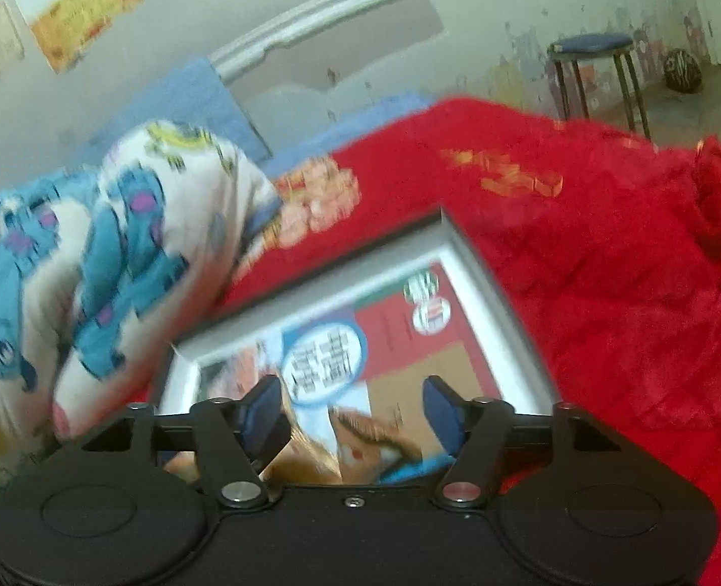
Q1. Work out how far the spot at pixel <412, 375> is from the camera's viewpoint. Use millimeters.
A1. About 247 mm

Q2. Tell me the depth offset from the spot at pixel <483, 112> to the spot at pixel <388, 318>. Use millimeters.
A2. About -256 mm

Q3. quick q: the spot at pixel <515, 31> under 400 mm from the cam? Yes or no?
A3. No

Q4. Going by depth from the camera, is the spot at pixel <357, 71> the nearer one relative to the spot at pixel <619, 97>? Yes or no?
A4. Yes

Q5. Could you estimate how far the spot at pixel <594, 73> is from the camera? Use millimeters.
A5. About 1163 mm

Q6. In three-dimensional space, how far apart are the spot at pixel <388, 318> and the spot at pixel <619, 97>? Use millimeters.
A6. About 1747 mm

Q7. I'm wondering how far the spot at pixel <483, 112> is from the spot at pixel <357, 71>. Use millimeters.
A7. About 641 mm

